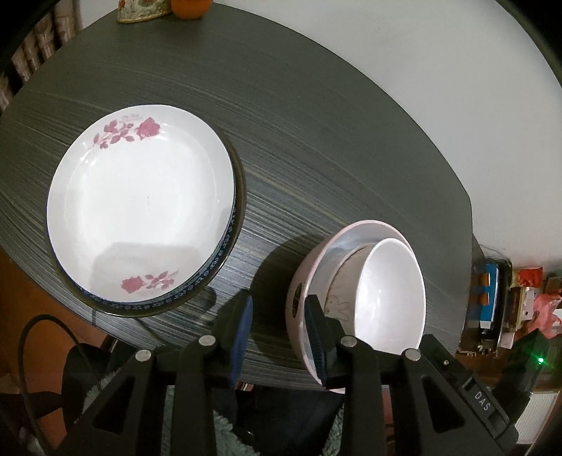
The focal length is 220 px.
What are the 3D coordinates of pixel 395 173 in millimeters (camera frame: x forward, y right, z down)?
(296, 183, -111)

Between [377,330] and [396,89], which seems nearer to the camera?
[377,330]

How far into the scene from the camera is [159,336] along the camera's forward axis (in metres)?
0.15

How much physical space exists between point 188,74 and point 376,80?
1.318 feet

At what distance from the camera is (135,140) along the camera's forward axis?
14.8 centimetres

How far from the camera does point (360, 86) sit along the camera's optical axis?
0.32m

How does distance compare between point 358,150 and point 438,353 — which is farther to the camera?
point 358,150

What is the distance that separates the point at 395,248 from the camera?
5.75 inches

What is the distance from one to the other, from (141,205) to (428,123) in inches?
23.54

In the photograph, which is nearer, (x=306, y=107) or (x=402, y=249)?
(x=402, y=249)

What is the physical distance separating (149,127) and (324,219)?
0.20m

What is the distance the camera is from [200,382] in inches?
2.11

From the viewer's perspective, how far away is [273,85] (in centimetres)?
23.4

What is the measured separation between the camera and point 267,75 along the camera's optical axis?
0.23m

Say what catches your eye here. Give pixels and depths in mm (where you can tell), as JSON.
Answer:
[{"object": "cluttered shelf", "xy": [492, 298]}, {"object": "white bowl", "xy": [390, 295], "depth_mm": 162}, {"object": "pink bowl", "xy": [299, 291]}]

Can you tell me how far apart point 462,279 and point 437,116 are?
1.280ft

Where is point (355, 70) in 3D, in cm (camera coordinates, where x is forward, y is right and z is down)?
(32.9, 16.0, -36.7)

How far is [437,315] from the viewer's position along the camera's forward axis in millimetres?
296
